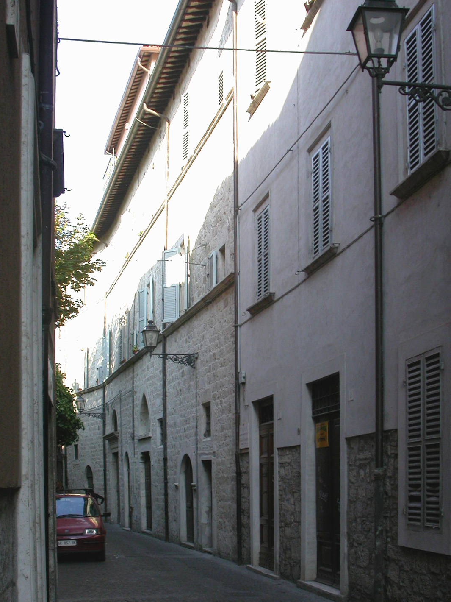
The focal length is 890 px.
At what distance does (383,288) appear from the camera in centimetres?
980

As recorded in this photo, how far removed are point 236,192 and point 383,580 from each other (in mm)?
9674

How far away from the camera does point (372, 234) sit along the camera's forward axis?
1024 cm

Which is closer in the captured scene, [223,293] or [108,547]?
[223,293]

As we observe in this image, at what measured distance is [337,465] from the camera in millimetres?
11503

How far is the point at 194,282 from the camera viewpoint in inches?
847

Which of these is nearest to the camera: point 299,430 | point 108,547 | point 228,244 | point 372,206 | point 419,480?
point 419,480

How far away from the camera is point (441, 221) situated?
836 cm

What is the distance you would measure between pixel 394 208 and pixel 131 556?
12003mm

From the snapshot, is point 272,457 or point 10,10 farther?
point 272,457

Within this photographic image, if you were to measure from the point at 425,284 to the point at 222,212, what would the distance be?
413 inches

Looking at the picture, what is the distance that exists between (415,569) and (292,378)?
522 centimetres

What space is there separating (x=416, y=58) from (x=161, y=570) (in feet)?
33.3

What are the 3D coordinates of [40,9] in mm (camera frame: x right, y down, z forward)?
(-1554, -2447, 7512)

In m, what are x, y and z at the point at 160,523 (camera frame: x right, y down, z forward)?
(-1.80, 6.19, 24.60)

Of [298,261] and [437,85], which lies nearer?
[437,85]

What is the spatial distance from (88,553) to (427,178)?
1210cm

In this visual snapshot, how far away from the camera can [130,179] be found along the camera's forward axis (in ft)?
103

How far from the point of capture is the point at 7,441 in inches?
151

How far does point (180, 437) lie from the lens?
22.3 metres

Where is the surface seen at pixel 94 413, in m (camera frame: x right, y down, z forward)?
(-5.49, 4.70, 37.16)

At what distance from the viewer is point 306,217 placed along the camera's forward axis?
13.0 meters

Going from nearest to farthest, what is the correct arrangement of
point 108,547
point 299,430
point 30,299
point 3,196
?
point 3,196
point 30,299
point 299,430
point 108,547
